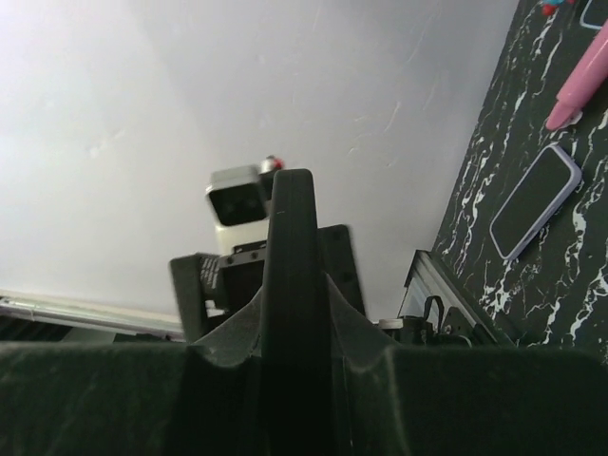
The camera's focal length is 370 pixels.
The distance from the camera to pixel (162, 328) is 85.7 centimeters.
The distance from the camera to pixel (561, 305) is 41.5 centimeters.
The distance from the camera to pixel (293, 126) is 73.0 centimeters.
The distance from the camera to pixel (133, 420) is 3.0 centimeters.
The distance from the camera to pixel (422, 42) is 67.7 centimeters.
The distance from the camera to pixel (108, 172) is 75.9 centimeters.
